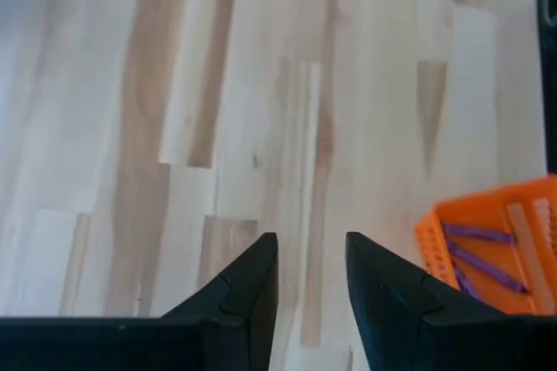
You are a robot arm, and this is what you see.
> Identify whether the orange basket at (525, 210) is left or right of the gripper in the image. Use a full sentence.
With the gripper as reference, the orange basket sits to the right.
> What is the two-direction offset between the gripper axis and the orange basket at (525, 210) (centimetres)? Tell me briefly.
The gripper should go 19.5cm right and 5.8cm down.
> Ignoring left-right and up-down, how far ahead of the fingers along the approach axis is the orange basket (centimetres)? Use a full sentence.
The along-axis distance from the fingertips to the orange basket works out to 16.8cm.
